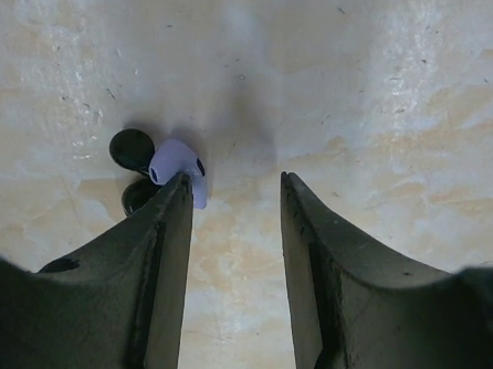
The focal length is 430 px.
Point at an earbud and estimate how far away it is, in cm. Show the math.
Pixel: (174, 158)
Endpoints: (155, 154), (206, 185)
Size in pixels = sqrt((206 - 155)^2 + (185 - 154)^2) = 60 px
Physical size: about 2.3 cm
Depth = focal length * physical size / size in pixels = 430 * 2.3 / 60 = 16.5 cm
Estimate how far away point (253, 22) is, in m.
0.136
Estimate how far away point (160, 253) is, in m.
0.089
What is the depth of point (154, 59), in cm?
14.2
